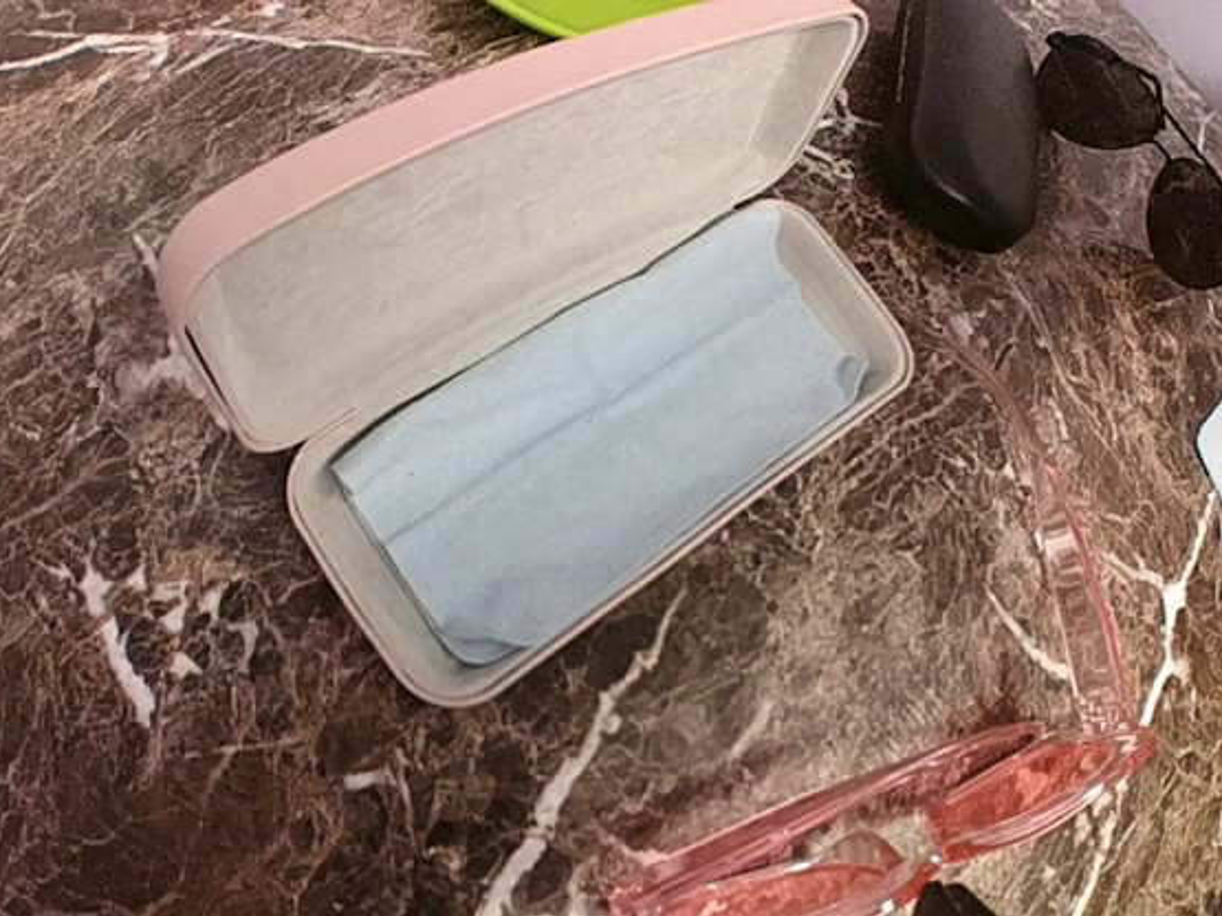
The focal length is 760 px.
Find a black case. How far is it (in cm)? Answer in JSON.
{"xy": [963, 122], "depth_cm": 22.2}
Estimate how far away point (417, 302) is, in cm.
15.6
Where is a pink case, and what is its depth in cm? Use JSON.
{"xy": [384, 254], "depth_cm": 13.5}
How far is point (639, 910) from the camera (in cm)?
14.1
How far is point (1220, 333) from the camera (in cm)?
30.6
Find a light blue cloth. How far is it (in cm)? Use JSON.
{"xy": [522, 489], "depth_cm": 17.3}
